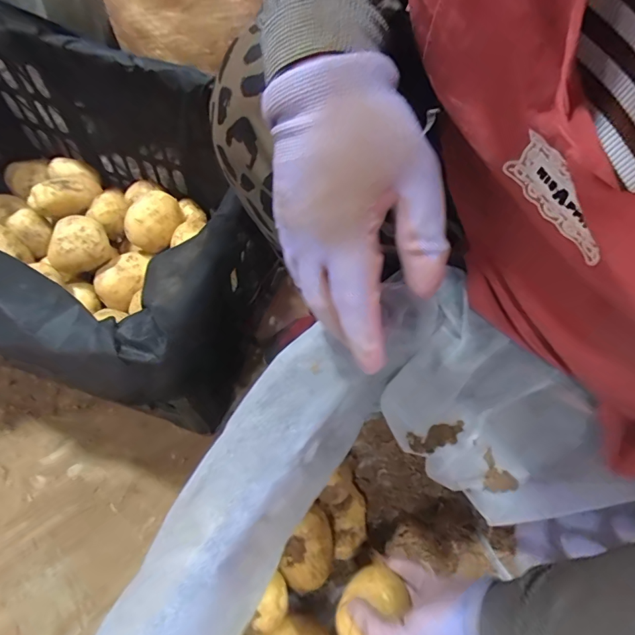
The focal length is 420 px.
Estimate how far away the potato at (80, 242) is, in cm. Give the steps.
Edges: (47, 251), (115, 251)
Real size: about 9.2 cm
Size in pixels = 115 - 47 = 68 px
Distance = focal length * real size / size in pixels = 420 * 9.2 / 68 = 56.8 cm
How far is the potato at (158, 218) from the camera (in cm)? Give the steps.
Edges: (168, 194), (137, 247)
Real size: about 8.7 cm
Size in pixels = sqrt((168 - 137)^2 + (247 - 194)^2) = 61 px
Distance = focal length * real size / size in pixels = 420 * 8.7 / 61 = 59.9 cm
